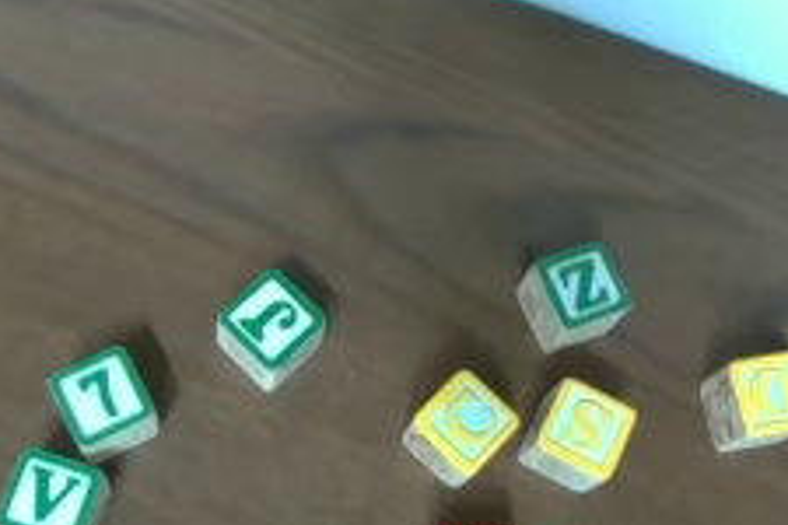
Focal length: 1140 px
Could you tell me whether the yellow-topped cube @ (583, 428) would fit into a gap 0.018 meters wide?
No
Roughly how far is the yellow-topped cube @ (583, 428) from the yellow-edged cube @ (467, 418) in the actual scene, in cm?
Around 4.3 centimeters.
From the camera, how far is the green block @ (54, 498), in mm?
It's 396 millimeters away.
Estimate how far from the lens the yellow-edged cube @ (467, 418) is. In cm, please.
About 41.7 centimeters from the camera.
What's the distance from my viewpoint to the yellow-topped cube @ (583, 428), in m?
Somewhere near 0.419 meters.
